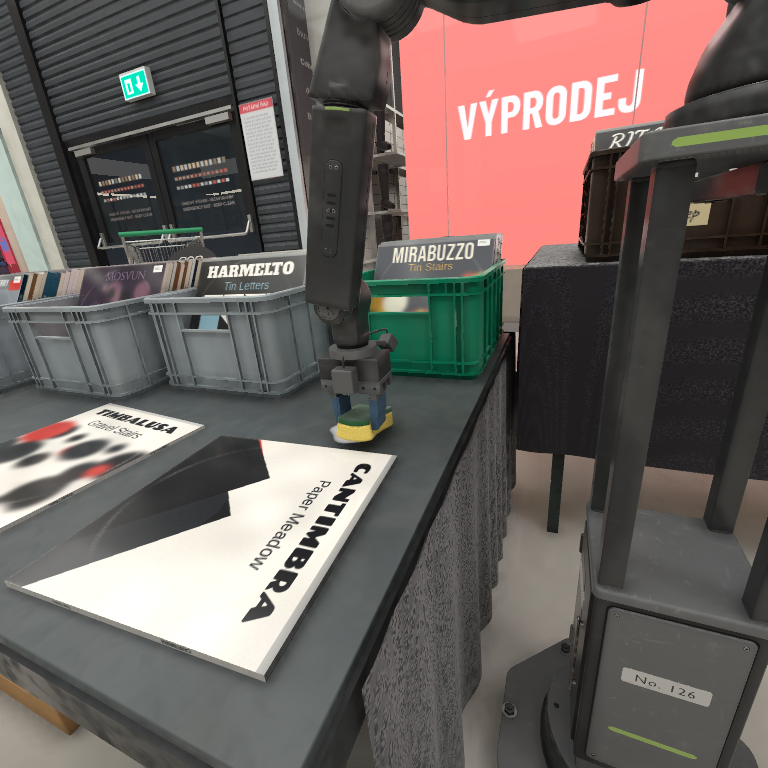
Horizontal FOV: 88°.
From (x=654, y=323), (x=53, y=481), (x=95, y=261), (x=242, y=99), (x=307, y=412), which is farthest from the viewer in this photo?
(x=95, y=261)

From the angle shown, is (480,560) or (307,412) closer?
(307,412)

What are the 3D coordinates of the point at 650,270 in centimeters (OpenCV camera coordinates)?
(22.1, -9.4, 33.0)

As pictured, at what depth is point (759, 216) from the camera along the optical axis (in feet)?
2.39

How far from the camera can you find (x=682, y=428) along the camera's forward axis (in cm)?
87.3

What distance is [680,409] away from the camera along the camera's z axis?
2.828ft

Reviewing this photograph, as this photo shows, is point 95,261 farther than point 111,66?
Yes

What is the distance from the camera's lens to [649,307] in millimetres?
339

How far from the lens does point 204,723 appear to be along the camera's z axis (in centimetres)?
27.4

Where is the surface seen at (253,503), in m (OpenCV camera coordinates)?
(-0.161, 0.147, 0.491)

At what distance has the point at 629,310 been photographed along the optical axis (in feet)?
1.52

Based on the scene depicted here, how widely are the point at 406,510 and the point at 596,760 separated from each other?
0.47 m

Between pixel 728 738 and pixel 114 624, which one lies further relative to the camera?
pixel 728 738

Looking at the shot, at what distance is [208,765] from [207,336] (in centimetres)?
72.7

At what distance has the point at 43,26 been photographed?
4.08 metres

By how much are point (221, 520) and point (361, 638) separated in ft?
0.75

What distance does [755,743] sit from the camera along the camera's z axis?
67.4 centimetres

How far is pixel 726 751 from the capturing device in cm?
46.6

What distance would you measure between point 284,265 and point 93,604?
2.343 ft

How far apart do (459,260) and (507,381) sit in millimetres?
340

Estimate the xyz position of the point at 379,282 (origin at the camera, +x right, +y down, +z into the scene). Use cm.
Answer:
(-0.9, -21.3, 83.5)

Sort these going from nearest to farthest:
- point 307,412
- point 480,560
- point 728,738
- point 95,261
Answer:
point 728,738
point 307,412
point 480,560
point 95,261

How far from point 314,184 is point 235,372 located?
0.51 meters
